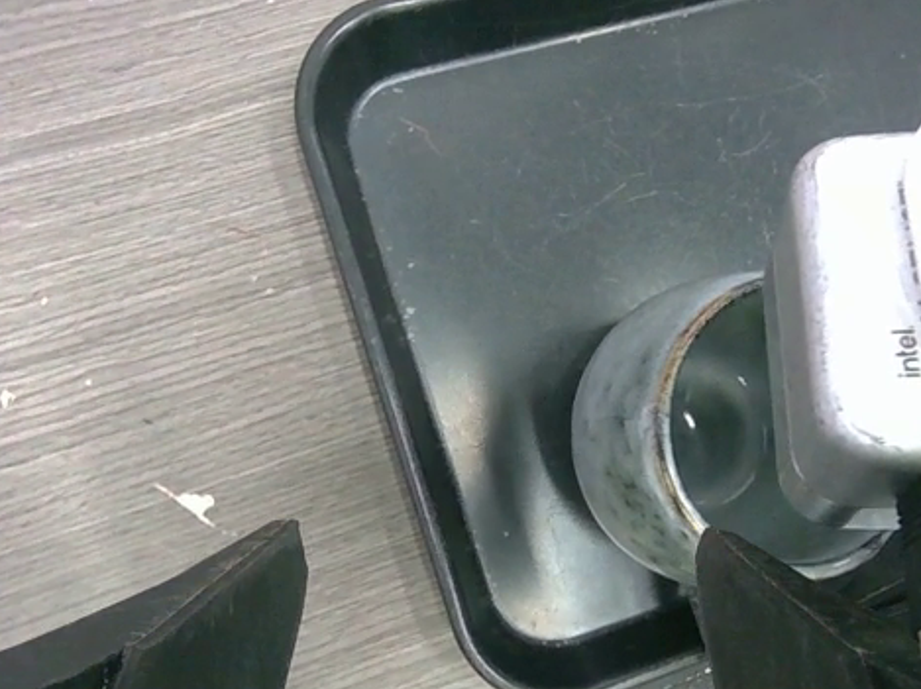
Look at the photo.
<question>Which side would I find the black tray near [336, 199] on relative to my fingers, left or right?</question>
<answer>left</answer>
<question>In this wrist-cam shot, is the grey cup near [637, 454] on the left or the right side of the fingers?</question>
<answer>right</answer>
<question>If the end effector travels 2.7cm straight along where it's pointed, does it stop short of the grey cup near [637, 454]?</question>
<answer>yes</answer>
<question>The black tray near [336, 199]: still ahead of the fingertips after they advance 7.9cm in the direction they face?</question>
<answer>yes</answer>
